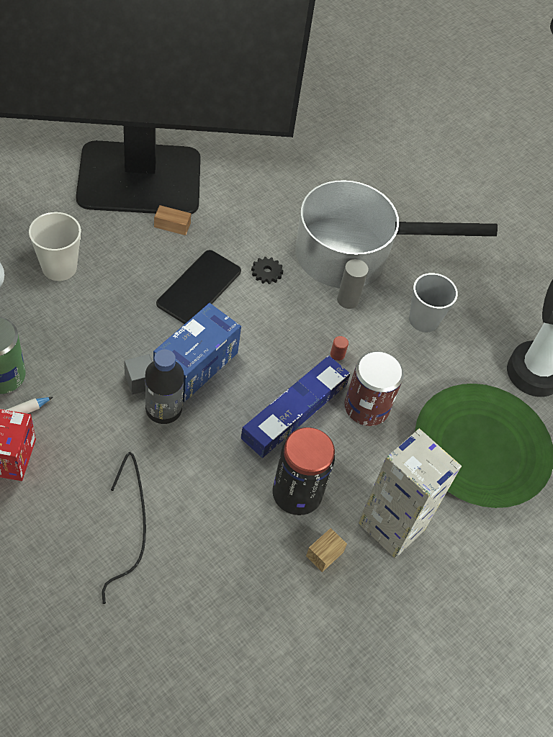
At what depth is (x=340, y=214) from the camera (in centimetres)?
174.3

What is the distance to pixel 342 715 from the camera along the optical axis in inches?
49.55

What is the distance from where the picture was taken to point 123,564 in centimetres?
134.1

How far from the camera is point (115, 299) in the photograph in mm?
1597

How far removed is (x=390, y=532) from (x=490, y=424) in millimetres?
293

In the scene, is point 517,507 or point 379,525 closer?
point 379,525

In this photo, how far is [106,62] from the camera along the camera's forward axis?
1531 mm

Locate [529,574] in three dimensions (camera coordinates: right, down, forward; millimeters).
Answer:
(372, 303, 1400)

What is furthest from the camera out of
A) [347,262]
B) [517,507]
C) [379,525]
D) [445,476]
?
[347,262]

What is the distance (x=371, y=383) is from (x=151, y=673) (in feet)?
1.694

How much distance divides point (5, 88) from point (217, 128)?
1.174 ft

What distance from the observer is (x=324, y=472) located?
131.7 cm

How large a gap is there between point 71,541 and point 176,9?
0.812m

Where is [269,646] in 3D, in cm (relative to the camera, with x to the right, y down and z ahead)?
(-0.9, 38.0, 129.9)

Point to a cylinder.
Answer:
(339, 347)

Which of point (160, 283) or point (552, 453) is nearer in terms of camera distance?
point (552, 453)

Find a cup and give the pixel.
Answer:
(56, 237)

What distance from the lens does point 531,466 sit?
1.491m

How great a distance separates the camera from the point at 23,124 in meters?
1.801
